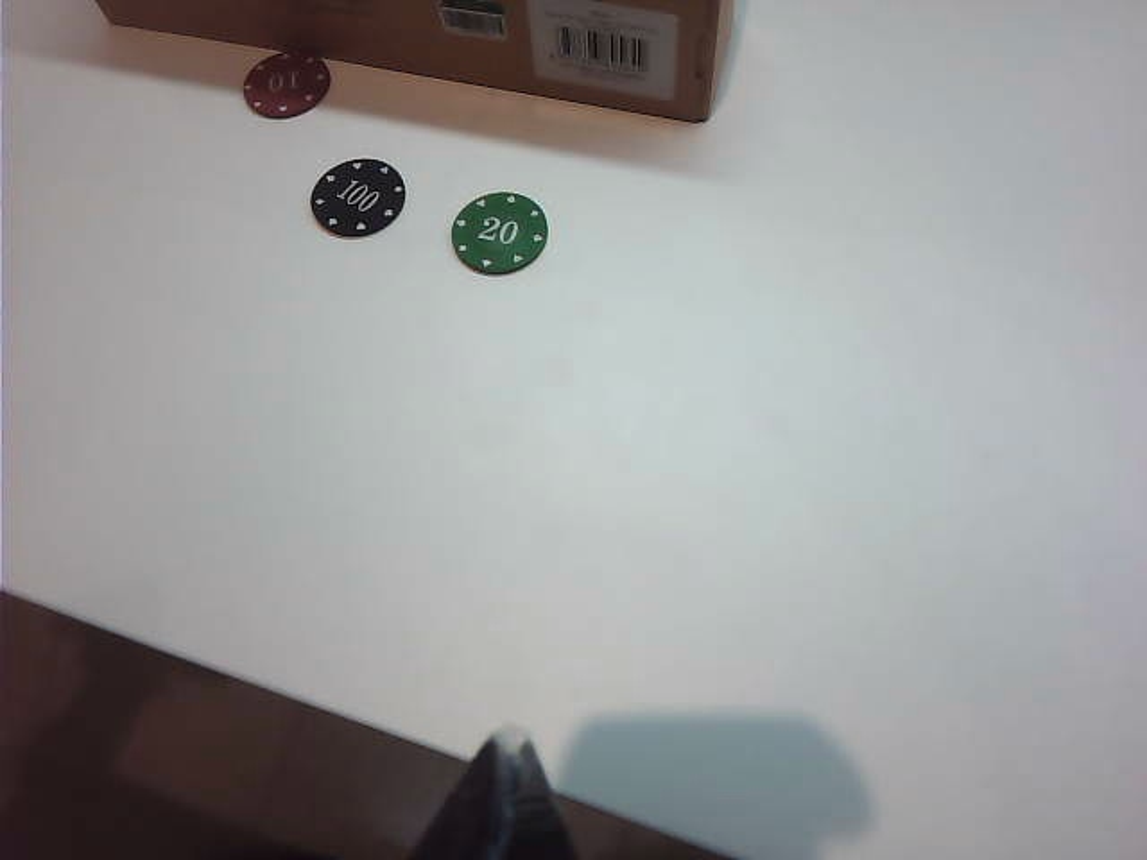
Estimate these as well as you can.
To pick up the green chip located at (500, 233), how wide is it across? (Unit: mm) Just about 40 mm.
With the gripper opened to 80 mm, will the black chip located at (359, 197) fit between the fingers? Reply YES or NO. YES
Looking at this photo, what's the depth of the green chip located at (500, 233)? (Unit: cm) I'd say 32 cm.
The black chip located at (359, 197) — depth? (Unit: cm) Roughly 34 cm.
